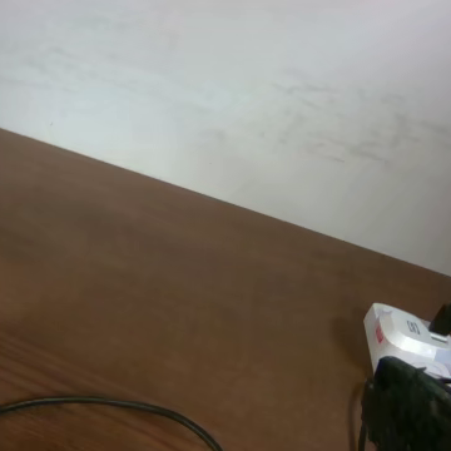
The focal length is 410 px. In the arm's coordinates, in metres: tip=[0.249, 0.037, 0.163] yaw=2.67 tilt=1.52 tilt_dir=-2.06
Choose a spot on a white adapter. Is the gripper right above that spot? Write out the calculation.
White adapter: at (400, 336)
Where the gripper would land: below the picture
Offset right in the picture ~ 0.215 m
Offset up in the picture ~ 0.187 m
Picture right, in the arm's axes = (cos(yaw), sin(yaw)) = (cos(2.67), sin(2.67)) = (-0.891, 0.454)
Picture up, in the arm's axes = (-sin(yaw), cos(yaw)) = (-0.454, -0.891)
Move = offset right * picture right + offset up * picture up = 0.215 * (-0.891, 0.454) + 0.187 * (-0.454, -0.891) = (-0.276, -0.069) m
Goal = tip + move = (0.249, 0.037) + (-0.276, -0.069) = (-0.027, -0.032) m
Length of the move = sqrt((-0.276)**2 + (-0.069)**2) = 0.284 m
Lined up (within 0.02 m)? 0.284 >= 0.02, so no
